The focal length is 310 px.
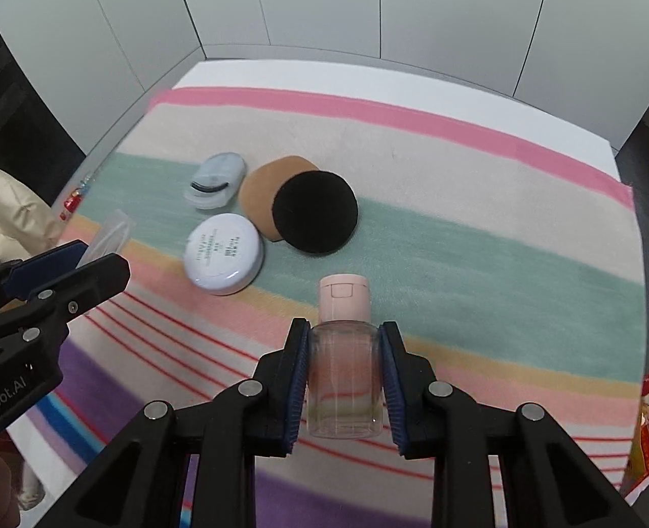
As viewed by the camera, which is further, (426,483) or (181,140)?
(181,140)

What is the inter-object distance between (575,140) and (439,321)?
0.250 metres

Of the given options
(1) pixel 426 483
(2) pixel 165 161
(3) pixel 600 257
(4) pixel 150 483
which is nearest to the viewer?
(4) pixel 150 483

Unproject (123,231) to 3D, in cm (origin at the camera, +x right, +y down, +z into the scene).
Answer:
(-10.0, -1.5, 13.1)

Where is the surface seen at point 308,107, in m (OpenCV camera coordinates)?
(-0.017, -0.148, 0.270)

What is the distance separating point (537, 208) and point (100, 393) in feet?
1.219

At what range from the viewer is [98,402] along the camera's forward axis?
178 mm

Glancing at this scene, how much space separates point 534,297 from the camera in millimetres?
174

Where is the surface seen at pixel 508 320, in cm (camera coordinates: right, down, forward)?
(11.7, 3.7, 17.2)

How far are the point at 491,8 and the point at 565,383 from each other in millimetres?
919

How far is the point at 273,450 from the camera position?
69 millimetres

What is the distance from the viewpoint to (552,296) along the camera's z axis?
17.2 centimetres

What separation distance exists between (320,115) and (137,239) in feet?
0.643

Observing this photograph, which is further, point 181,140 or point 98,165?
point 98,165

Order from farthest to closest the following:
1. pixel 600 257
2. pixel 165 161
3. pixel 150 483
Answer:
pixel 165 161, pixel 600 257, pixel 150 483

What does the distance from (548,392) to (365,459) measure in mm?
122

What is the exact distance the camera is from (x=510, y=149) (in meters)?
0.225

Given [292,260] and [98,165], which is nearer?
[292,260]

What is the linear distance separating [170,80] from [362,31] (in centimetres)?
89.4

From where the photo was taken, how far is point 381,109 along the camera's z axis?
0.846ft

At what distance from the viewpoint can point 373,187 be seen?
0.223 m

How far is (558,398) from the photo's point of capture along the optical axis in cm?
14.5

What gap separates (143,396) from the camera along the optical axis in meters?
0.179
